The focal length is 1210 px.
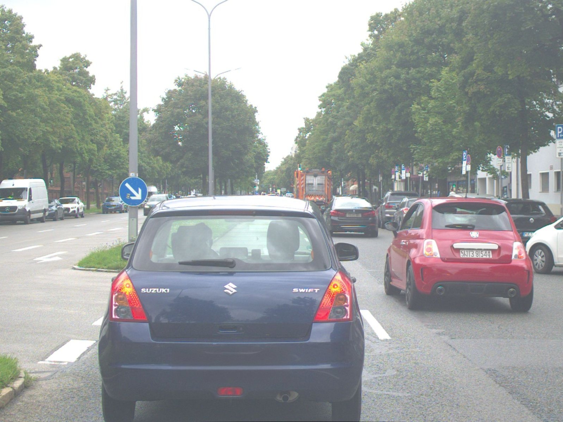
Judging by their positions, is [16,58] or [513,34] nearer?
[513,34]

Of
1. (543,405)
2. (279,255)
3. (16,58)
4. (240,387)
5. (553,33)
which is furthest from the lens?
(16,58)

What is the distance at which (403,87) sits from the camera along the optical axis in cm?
5707

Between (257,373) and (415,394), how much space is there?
2459mm

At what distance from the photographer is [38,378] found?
9.71 meters

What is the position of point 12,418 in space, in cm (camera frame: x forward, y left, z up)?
(812, 180, -139)

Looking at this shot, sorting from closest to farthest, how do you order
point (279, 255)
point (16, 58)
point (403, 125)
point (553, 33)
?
point (279, 255)
point (553, 33)
point (403, 125)
point (16, 58)

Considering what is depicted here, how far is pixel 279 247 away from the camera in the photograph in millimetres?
7445

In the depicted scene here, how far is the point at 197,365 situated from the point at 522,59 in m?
32.8

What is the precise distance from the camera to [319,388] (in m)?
7.15

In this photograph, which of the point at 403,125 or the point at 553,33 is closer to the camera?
the point at 553,33

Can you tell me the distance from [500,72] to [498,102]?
99cm

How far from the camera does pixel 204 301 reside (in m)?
7.18

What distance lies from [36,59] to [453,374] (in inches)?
2684

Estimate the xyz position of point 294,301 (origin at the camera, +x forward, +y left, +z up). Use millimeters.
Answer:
(7177, -78, -539)

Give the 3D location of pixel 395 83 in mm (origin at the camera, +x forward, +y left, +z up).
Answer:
(57993, -5500, 6119)

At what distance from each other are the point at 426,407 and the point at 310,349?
1.88m

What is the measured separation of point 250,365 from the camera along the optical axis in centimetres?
718

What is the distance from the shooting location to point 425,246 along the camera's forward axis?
15605 mm

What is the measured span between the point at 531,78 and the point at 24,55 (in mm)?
39194

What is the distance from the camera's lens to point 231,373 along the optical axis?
709 cm

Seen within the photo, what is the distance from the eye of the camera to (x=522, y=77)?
34.7m

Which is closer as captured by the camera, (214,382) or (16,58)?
(214,382)
